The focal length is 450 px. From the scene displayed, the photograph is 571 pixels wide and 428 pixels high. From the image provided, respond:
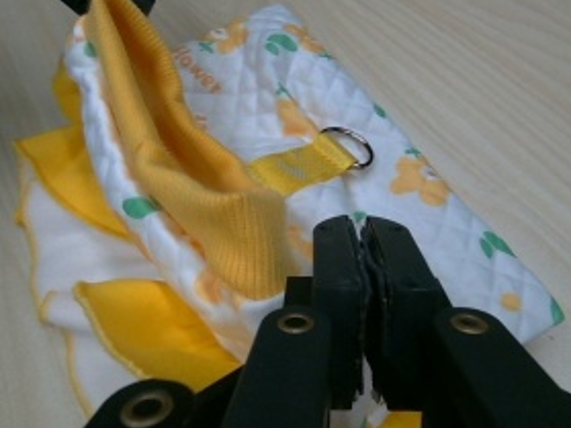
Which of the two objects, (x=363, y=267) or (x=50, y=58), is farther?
(x=50, y=58)

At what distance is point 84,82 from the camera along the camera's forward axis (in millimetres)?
129

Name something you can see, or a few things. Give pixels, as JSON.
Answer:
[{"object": "yellow ribbed band", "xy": [183, 173]}]

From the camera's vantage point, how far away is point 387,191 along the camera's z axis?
17.1 centimetres

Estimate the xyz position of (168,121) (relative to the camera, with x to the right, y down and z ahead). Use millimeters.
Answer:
(-32, -26, 128)

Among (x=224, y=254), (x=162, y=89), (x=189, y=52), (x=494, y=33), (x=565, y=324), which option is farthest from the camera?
(x=494, y=33)

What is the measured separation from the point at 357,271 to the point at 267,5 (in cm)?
24.2

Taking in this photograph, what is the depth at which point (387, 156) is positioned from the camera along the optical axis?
179 millimetres

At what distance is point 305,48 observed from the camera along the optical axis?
20.4 centimetres

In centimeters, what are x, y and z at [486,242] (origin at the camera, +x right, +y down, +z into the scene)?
(7.3, 1.1, 15.7)

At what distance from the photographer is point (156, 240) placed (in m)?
0.10

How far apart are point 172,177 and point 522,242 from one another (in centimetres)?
14.9

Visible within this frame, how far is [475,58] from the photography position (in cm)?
23.0

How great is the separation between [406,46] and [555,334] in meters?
0.17

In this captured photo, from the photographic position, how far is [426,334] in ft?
0.23

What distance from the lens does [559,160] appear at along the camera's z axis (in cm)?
19.4

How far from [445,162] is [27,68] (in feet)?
0.83

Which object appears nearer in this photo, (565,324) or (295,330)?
(295,330)
